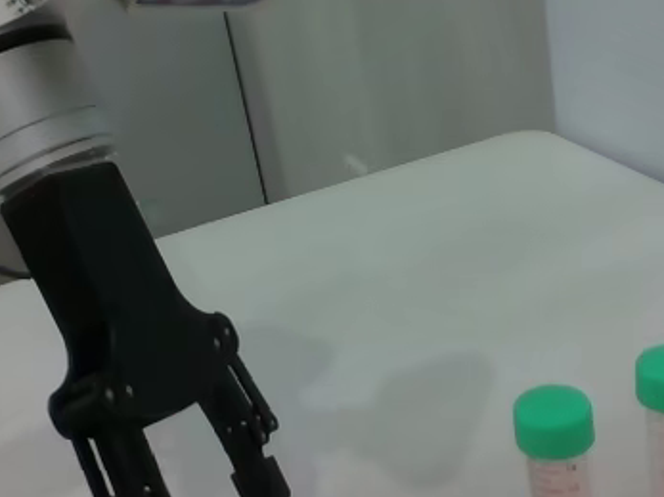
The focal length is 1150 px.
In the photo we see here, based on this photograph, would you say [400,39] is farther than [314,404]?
Yes

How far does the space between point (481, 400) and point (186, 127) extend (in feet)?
4.74

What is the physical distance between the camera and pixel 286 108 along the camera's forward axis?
1.81 meters

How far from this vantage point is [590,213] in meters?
0.70

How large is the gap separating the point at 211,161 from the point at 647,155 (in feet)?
4.25

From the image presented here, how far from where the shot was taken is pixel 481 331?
0.59 metres

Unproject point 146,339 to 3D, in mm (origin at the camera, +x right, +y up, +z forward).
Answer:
(-61, -30, 384)

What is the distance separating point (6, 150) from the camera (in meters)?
0.38

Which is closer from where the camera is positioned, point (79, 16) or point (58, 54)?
point (58, 54)

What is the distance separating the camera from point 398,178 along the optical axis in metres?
0.80

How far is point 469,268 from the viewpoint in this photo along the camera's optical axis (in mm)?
659

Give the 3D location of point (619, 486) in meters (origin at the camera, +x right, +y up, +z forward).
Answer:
(0.115, -0.095, 0.464)

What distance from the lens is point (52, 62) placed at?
15.16 inches

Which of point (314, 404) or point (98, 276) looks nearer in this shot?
point (98, 276)

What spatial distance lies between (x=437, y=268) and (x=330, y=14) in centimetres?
92.9

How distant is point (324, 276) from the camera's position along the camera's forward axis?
0.68 metres

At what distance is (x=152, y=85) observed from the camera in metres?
1.87

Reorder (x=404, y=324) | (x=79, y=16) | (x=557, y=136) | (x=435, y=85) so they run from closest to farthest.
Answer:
(x=404, y=324) < (x=557, y=136) < (x=435, y=85) < (x=79, y=16)

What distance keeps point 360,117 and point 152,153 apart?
485 mm

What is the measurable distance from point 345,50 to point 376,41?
0.326 ft

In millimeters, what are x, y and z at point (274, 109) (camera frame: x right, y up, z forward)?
(-92, 223, 1853)

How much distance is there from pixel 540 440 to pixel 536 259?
1.201ft

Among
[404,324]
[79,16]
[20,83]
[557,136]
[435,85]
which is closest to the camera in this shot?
[20,83]
